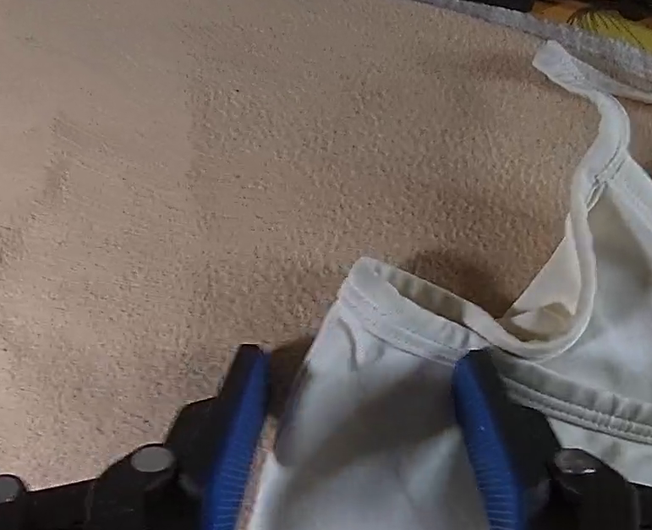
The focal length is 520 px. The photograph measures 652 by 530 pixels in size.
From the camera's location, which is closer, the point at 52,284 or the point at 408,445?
the point at 408,445

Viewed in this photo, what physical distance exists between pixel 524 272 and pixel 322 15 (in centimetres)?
10.7

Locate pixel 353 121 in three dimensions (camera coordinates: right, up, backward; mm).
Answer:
(8, 42, -149)

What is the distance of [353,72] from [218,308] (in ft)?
0.271

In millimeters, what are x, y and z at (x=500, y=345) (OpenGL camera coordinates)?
(39, -19, -113)

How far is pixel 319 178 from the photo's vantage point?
0.144 meters

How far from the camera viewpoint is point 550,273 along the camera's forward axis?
128 millimetres

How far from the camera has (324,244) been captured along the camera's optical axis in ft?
0.450

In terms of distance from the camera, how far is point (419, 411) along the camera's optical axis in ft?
0.356

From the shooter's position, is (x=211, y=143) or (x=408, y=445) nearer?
(x=408, y=445)

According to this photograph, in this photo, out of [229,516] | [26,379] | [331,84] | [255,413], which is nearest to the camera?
[229,516]

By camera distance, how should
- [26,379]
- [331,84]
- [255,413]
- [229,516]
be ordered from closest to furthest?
[229,516]
[255,413]
[26,379]
[331,84]

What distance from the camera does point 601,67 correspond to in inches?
6.03

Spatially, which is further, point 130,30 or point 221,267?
point 130,30

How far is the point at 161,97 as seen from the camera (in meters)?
0.158

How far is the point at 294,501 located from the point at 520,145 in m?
0.114

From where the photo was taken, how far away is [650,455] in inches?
4.26

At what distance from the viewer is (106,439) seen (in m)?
0.125

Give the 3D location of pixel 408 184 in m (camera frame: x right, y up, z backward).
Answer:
(0.023, 0.022, -0.141)

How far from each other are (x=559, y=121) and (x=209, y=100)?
11.0 centimetres

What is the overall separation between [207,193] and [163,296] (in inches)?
1.26

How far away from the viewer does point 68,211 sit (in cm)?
14.7
